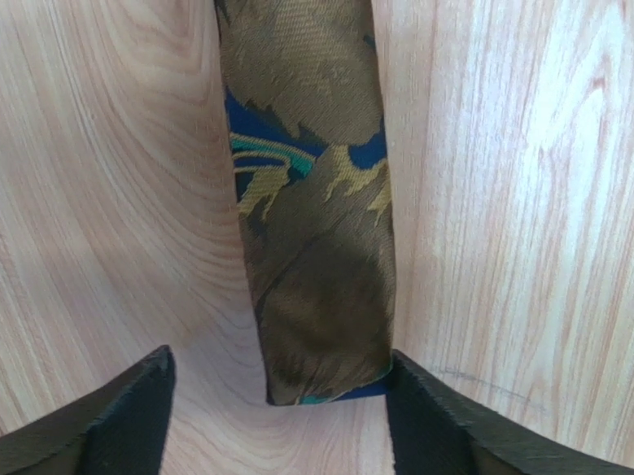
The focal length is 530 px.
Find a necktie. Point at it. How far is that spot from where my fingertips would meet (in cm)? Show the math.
Where the fingertips would meet: pixel (278, 365), depth: about 14.9 cm
Necktie: pixel (297, 43), depth: about 10.0 cm
Forward = object depth - fingertip depth = 10.0 - 14.9 = -4.9 cm
Right of the fingertips: about 0.4 cm
Down from the fingertips: about -6.7 cm
Distance = sqrt(forward^2 + right^2 + down^2) = sqrt((-4.9)^2 + 0.4^2 + (-6.7)^2) = 8.3 cm
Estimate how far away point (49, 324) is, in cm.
15.6
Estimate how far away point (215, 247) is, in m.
0.142
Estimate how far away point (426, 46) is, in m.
0.115
